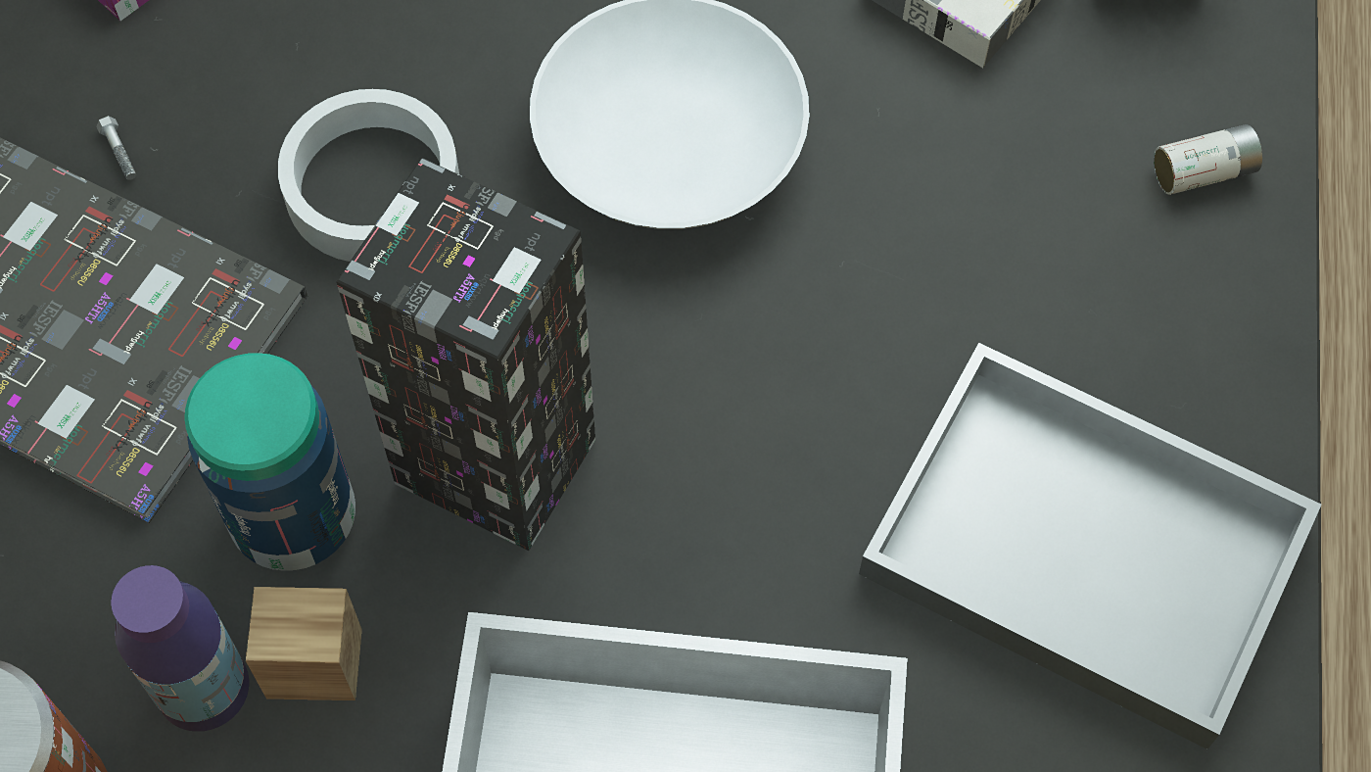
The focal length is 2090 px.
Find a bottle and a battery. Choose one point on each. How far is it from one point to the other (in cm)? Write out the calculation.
Bottle: pixel (178, 649), depth ≈ 89.3 cm
Battery: pixel (1207, 159), depth ≈ 108.9 cm
Gap in the image plane ≈ 54.1 cm
Depth gap = 108.9 - 89.3 = 19.6 cm
Distance = √(gap in the image plane² + depth gap²) = √(54.1² + 19.6²) = 57.5 cm
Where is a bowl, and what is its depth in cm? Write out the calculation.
Pixel: (669, 112)
Edges: (530, 114), (808, 114)
Size in pixels = 808 - 530 = 278 px
True size ≈ 14.6 cm
Distance = focal length × true size / size in pixels = 2090 × 14.6 / 278 = 109.8 cm
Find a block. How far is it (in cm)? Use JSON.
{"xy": [304, 643], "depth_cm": 93.5}
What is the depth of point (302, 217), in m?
1.069
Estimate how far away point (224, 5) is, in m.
1.157
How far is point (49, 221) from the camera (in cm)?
108.1
